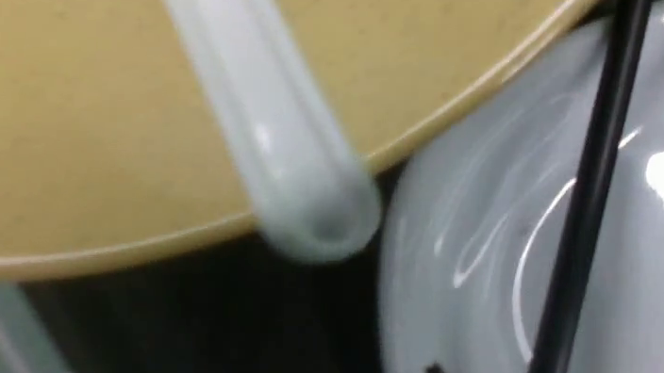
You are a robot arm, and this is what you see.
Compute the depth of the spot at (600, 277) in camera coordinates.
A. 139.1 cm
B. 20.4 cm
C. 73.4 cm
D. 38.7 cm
B.
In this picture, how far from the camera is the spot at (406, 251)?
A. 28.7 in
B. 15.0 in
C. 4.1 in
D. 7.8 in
D.
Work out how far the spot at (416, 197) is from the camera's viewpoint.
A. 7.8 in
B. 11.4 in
A.
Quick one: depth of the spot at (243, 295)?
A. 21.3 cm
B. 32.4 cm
A.
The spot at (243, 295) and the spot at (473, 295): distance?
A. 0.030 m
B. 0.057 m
B.
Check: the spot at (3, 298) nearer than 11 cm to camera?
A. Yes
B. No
B.
